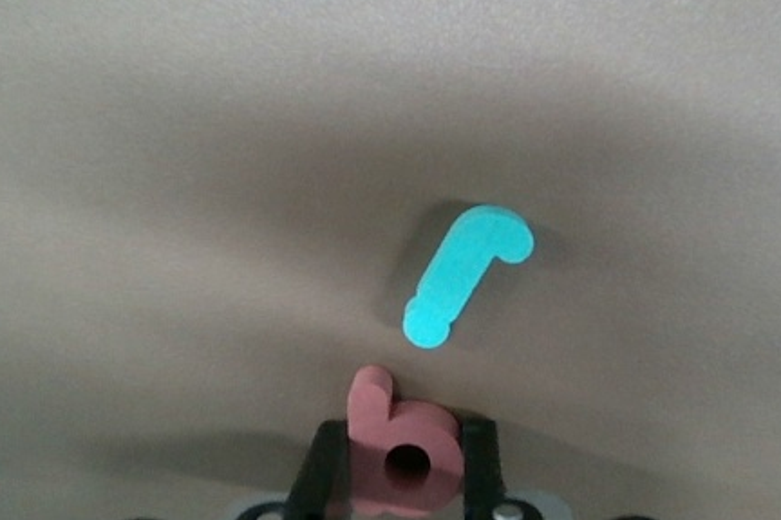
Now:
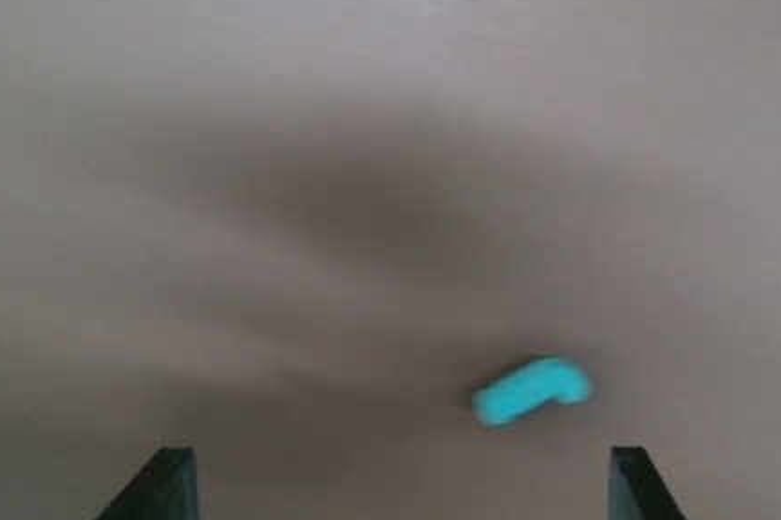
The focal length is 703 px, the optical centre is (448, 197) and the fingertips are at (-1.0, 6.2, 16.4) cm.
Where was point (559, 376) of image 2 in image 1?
[496, 227]
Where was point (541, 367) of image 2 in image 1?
[472, 220]
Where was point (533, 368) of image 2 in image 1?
[463, 225]
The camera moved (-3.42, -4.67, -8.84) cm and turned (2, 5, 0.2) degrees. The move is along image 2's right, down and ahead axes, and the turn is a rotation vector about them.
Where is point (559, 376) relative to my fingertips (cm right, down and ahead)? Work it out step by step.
Match in image 1: (496, 227)
Lens distortion: small
Corrected for the turn = (496, 227) rotated by (-2, -5, -0.2) degrees = (435, 251)
Shift in y = 251 − 376 = -125 px
Pixels from centre = 251 − 197 = 54 px
Depth = (focal length × move down − pixels from centre × move ahead) / shift = (703 × (-4.67) − 54 × (-8.84)) / (-125) = (-3283.01 − (-477.36)) / (-125) = -2805.65 / (-125) = 22.4 cm
Right of the camera = (x − centre x) × depth / focal length = (559 − 448) × 22.4 / 703 = 3.5 cm
Down from the camera = (y − centre y) × depth / focal length = (376 − 197) × 22.4 / 703 = 5.7 cm
From the fingertips = (right, down, depth) − fingertips = (3.5, 5.7, 22.4) − (-1.0, 6.2, 16.4) = (4.5, -0.5, 6.0) cm
Would closing now pinch that exact spot? no
